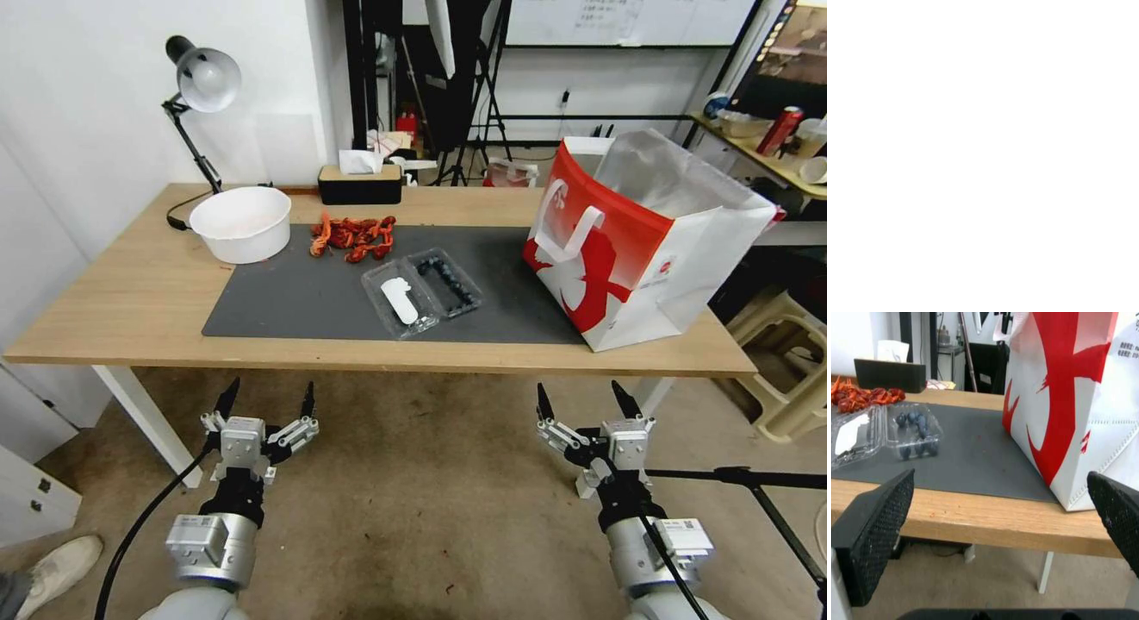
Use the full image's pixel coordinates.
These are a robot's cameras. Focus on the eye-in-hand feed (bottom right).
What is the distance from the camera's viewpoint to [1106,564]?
52.03 inches

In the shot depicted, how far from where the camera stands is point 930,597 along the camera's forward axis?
1033 millimetres

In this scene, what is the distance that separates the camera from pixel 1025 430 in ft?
1.25

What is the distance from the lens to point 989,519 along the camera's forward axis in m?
0.26

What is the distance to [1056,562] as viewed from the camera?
1.29 meters

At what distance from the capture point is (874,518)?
0.08 metres

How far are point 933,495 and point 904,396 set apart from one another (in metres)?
0.46

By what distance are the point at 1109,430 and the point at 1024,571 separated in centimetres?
108.9

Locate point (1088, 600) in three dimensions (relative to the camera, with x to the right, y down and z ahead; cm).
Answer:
(55.9, 54.9, 112.1)

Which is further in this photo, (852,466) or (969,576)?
(969,576)

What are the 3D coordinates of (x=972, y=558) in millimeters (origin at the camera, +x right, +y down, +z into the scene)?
(-74, 417, 1246)

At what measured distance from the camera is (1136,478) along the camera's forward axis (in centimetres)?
29.1

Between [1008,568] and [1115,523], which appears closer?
[1115,523]

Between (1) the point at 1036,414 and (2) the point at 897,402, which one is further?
(2) the point at 897,402

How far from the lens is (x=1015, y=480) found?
0.34 m

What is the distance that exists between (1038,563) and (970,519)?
1141 mm

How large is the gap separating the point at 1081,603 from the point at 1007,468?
1.03m

